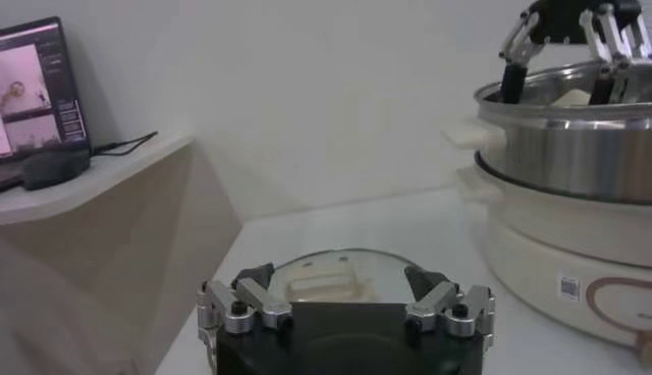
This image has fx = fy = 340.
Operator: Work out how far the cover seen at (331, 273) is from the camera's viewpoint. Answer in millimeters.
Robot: 386 mm from the camera.
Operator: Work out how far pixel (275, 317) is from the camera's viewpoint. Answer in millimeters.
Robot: 144 mm from the camera.
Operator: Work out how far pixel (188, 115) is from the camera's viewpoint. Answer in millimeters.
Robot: 673 mm from the camera.
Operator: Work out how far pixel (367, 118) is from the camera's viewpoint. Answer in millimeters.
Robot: 642 mm from the camera.
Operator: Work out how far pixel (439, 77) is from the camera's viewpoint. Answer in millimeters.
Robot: 603 mm from the camera.
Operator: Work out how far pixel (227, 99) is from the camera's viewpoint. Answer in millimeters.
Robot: 653 mm from the camera.
